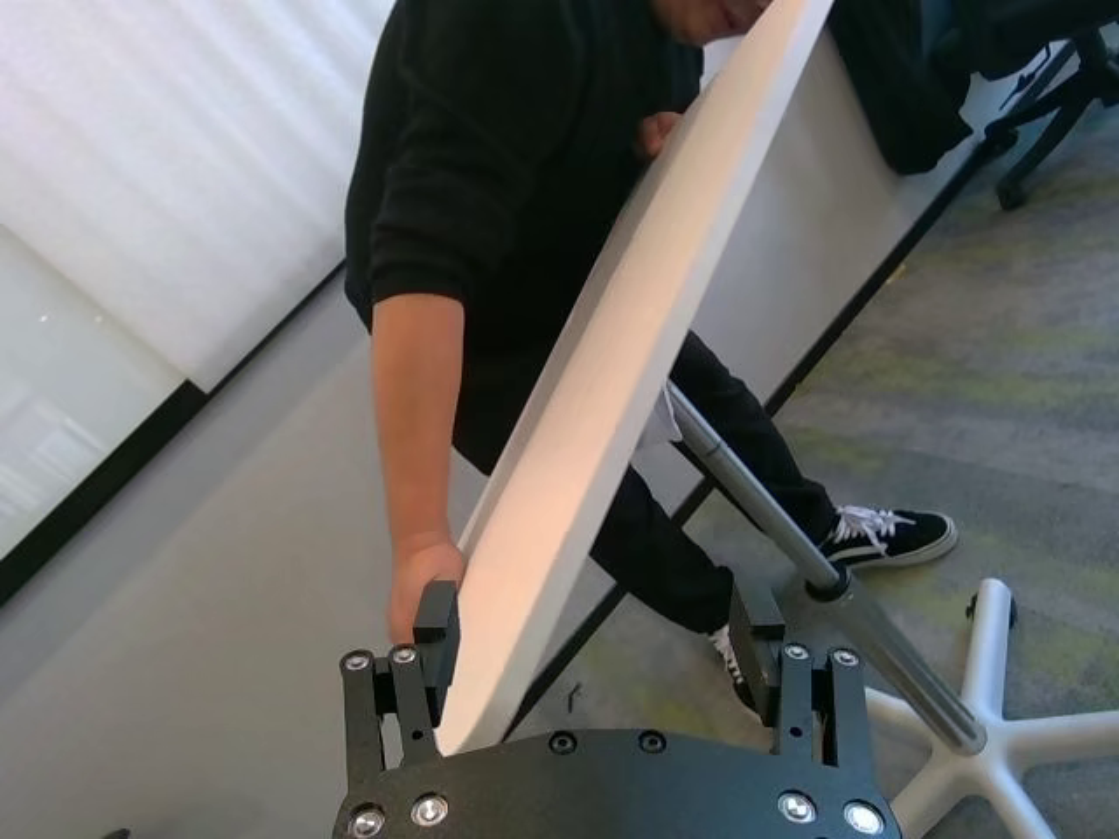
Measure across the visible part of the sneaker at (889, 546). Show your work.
True span ≈ 9.9 cm
Endpoints: (889, 511), (889, 567)
Span in the image = 567 - 511 = 56 px
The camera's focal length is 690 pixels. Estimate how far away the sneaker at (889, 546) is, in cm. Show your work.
Depth = focal length × true span / span in the image = 690 × 9.9 / 56 = 122.0 cm
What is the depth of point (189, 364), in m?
1.25
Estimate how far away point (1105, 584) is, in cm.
94.8
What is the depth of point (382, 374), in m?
0.60
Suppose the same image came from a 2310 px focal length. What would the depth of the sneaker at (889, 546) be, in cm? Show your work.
Depth = focal length × true span / span in the image = 2310 × 9.9 / 56 = 408.4 cm
